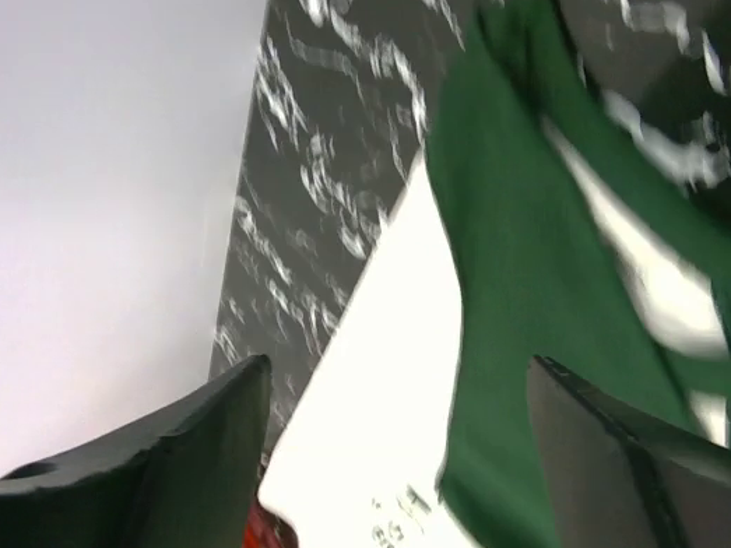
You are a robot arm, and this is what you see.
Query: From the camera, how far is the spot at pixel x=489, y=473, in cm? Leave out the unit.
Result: 33.8
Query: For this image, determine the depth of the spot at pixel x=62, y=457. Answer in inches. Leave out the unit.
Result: 3.3
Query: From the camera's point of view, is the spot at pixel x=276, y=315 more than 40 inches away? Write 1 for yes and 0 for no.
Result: 0
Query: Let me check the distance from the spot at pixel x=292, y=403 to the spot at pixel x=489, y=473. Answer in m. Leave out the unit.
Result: 0.277
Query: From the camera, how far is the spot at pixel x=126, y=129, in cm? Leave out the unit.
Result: 37.7
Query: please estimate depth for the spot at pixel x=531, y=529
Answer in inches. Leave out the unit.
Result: 12.8
